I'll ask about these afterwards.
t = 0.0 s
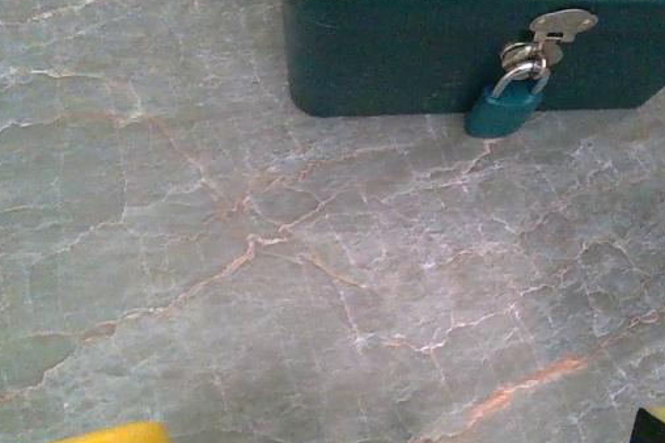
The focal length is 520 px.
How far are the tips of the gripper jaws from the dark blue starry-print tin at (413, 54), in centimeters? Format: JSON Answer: {"result_cm": 12.8}
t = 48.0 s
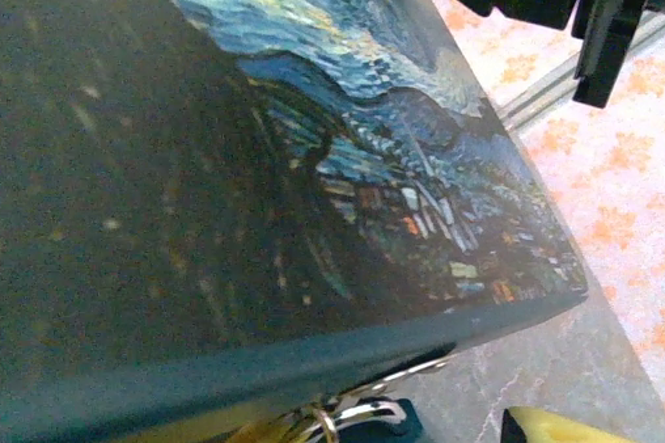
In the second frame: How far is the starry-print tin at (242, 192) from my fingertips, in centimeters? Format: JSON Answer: {"result_cm": 6.0}
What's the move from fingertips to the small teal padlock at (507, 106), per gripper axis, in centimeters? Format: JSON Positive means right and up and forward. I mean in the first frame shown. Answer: {"right_cm": 4.1, "up_cm": 3.3, "forward_cm": 13.5}
